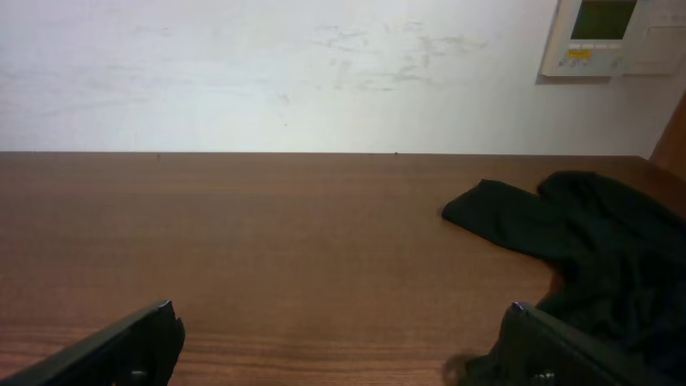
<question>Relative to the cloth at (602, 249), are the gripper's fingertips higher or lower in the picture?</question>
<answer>Lower.</answer>
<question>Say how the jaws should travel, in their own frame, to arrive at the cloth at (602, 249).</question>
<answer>28.1cm right / 13.8cm down / 24.1cm forward.</answer>
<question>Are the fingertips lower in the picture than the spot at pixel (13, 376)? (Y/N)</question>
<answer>N.</answer>
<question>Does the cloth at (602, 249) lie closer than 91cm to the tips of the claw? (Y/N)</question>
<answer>Y.</answer>
